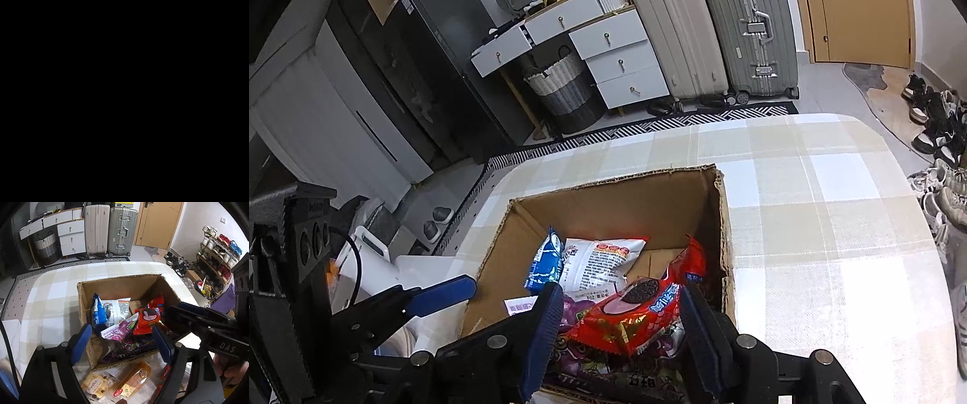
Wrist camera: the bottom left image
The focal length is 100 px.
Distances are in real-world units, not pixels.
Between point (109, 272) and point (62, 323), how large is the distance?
0.911ft

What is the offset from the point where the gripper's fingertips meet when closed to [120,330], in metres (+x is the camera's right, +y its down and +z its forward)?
(-0.004, 0.028, 0.056)

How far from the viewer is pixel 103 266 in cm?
42.8

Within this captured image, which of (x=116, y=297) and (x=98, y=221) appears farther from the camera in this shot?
(x=98, y=221)

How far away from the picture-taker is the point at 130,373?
17.3cm

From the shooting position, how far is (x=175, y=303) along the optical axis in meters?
0.206

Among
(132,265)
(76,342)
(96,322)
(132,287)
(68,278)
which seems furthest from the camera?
(132,265)

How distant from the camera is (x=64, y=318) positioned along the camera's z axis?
0.253 meters

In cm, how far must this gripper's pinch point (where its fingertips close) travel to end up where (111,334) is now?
6.0

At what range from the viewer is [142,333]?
0.620 ft

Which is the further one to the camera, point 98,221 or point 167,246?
point 167,246

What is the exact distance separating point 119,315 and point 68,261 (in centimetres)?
157.6

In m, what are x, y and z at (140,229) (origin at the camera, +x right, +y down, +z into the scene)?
(0.393, -1.564, 1.697)

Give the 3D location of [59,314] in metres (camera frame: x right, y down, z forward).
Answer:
(-0.204, 0.047, 0.260)

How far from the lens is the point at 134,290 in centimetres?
26.4

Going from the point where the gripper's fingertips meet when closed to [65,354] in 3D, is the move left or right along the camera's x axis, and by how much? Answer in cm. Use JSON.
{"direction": "left", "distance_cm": 4.6}

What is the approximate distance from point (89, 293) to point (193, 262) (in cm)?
218.5

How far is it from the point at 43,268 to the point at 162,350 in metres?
1.914

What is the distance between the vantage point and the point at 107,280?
0.205 meters

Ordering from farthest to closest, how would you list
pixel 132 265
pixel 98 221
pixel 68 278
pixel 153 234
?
pixel 153 234 > pixel 98 221 > pixel 132 265 > pixel 68 278

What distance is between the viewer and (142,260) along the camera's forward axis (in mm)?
1587

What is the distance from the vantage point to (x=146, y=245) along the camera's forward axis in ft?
6.843

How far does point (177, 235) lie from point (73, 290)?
2.890 metres

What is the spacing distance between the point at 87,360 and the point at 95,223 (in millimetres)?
1514

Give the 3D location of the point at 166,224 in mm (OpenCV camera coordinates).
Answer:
(1085, -1839, 1629)

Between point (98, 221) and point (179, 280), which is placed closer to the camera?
point (179, 280)

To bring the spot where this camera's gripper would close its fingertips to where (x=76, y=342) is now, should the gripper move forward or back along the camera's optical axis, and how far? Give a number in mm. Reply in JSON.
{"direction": "back", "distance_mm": 56}
